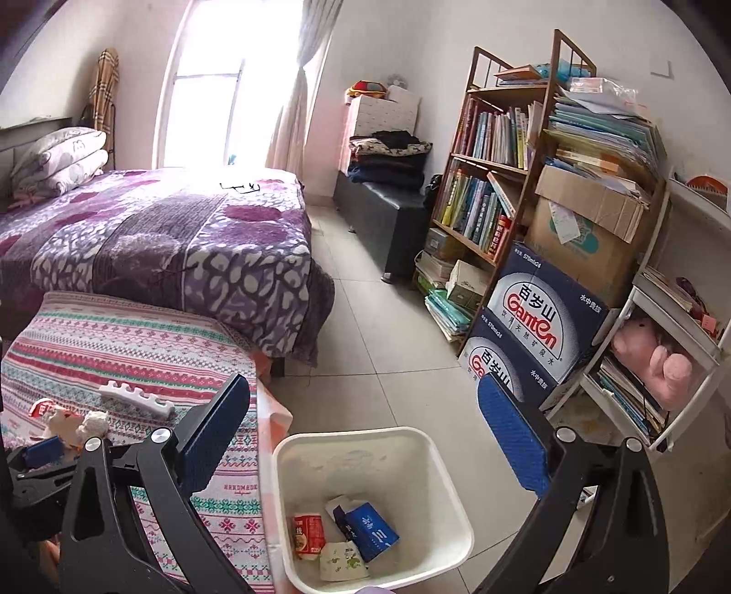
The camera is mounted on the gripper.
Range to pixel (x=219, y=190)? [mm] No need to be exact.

955

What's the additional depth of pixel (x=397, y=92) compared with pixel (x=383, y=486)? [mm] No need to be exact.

1258

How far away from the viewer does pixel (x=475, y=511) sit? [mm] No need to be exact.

483

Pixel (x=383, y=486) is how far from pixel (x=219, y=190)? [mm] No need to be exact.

1116

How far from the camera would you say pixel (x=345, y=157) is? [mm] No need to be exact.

1944

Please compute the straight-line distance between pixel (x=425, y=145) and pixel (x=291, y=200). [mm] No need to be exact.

1152

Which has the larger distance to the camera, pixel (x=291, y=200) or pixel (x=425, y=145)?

pixel (x=425, y=145)

